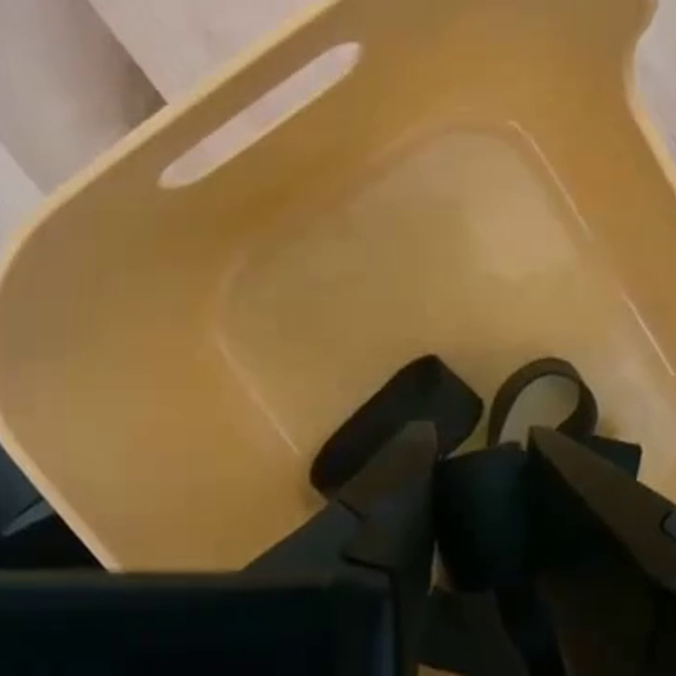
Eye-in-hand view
gripper lateral delta to the yellow basket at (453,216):
0.4 centimeters left.
